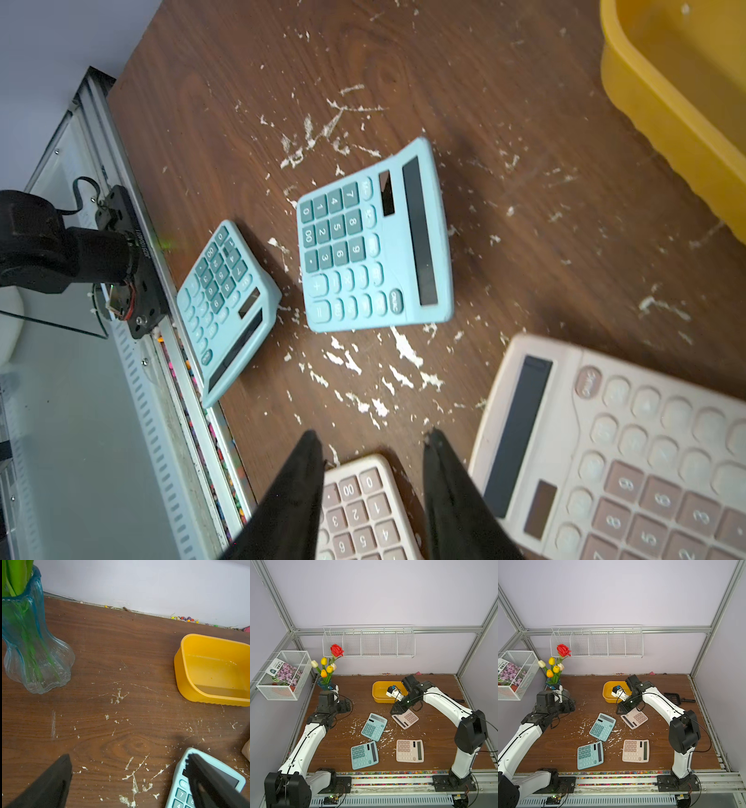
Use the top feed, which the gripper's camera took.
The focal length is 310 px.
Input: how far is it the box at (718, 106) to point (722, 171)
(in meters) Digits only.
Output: 0.078
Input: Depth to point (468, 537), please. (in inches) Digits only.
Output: 2.5
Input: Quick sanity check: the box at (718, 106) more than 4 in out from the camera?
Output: yes
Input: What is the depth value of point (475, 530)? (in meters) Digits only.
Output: 0.063
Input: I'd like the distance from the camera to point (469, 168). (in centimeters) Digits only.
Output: 23.8
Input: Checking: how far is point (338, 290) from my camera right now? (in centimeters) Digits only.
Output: 26.4
